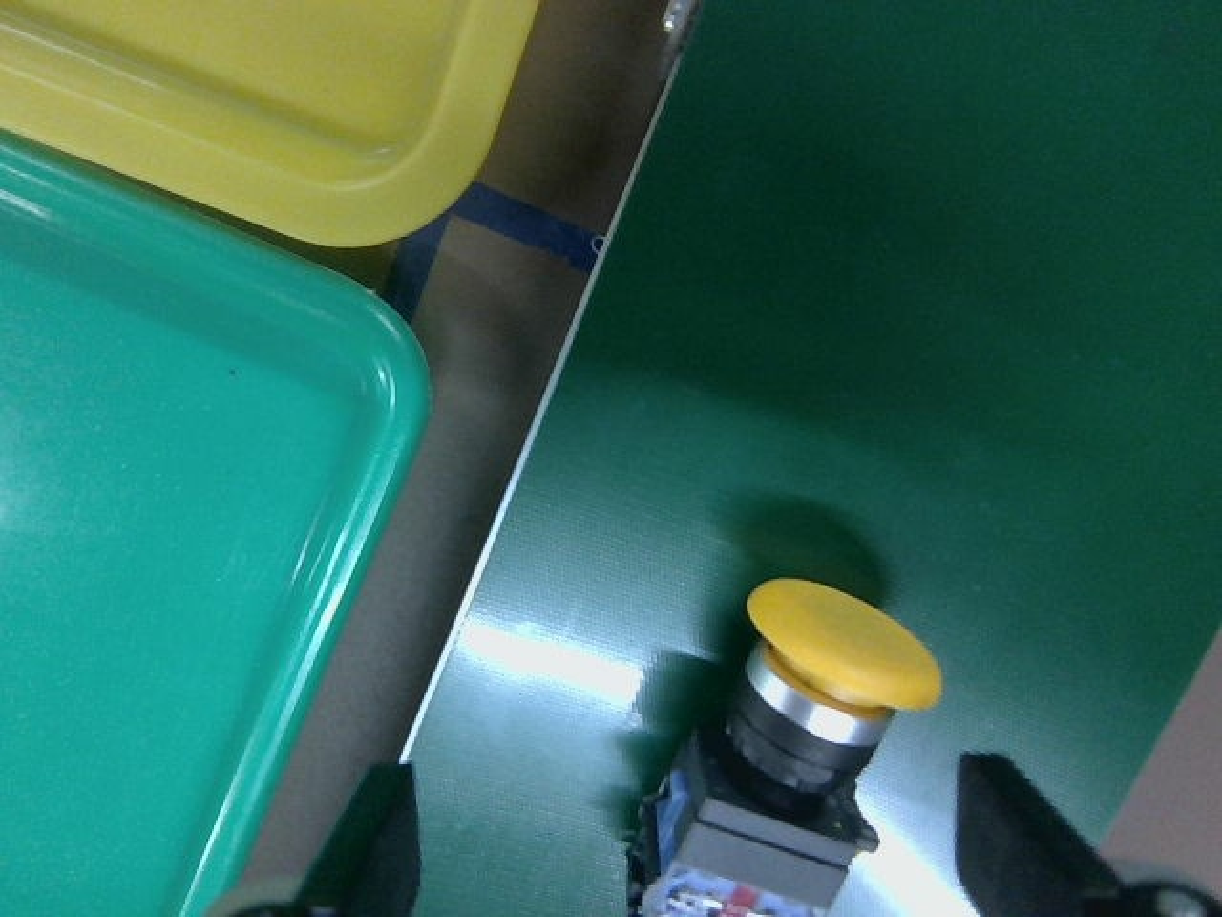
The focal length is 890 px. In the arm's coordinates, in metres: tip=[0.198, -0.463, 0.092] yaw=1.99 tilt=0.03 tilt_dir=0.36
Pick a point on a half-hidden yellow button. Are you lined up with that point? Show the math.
Half-hidden yellow button: at (825, 717)
Going straight down, the gripper lands at: (673, 733)
Error right in the picture: about 0.026 m
Error up in the picture: about 0.010 m
Picture right, in the arm's axes = (cos(yaw), sin(yaw)) = (cos(1.99), sin(1.99)) = (-0.407, 0.913)
Picture up, in the arm's axes = (-sin(yaw), cos(yaw)) = (-0.913, -0.407)
Move = error right * picture right + error up * picture up = 0.026 * (-0.407, 0.913) + 0.010 * (-0.913, -0.407) = (-0.020, 0.020) m
Target = tip + move = (0.198, -0.463) + (-0.020, 0.020) = (0.178, -0.443) m
Length of the move = sqrt((-0.020)^2 + 0.020^2) = 0.028 m
Lined up (within 0.02 m)? 0.028 >= 0.02, so no
